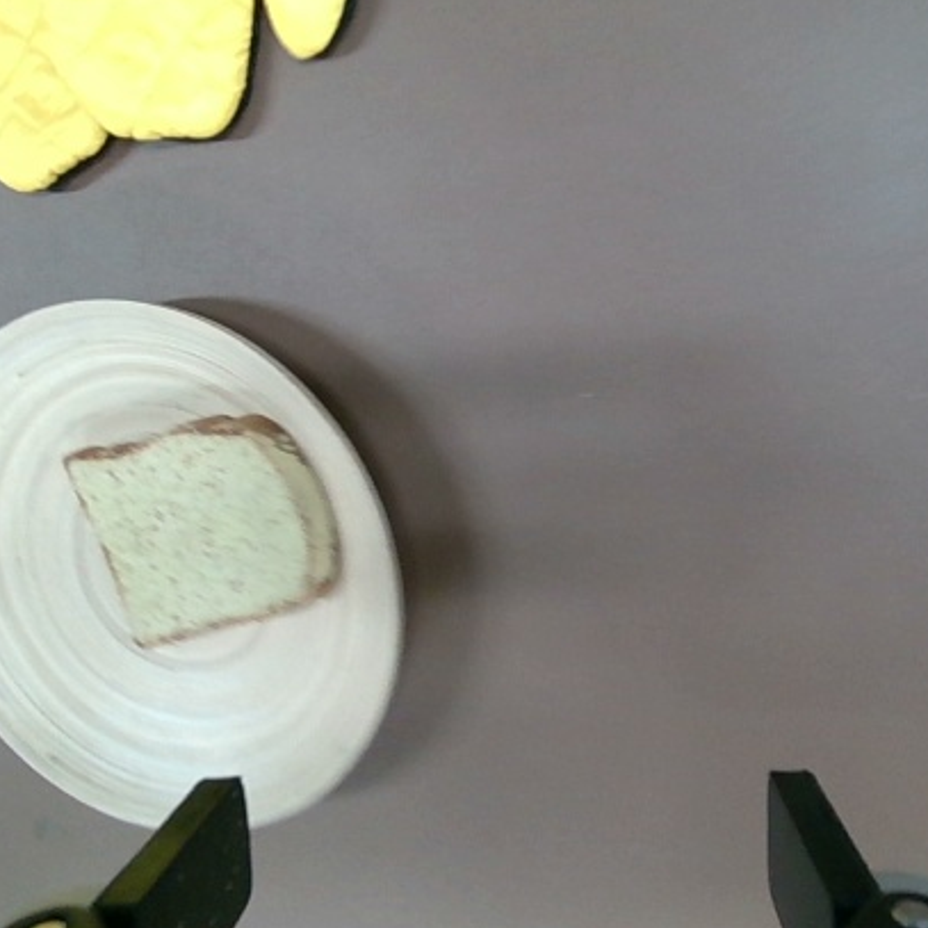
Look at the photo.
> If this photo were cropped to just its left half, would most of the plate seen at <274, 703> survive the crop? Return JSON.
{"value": "yes"}
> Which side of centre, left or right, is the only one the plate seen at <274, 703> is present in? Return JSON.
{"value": "left"}
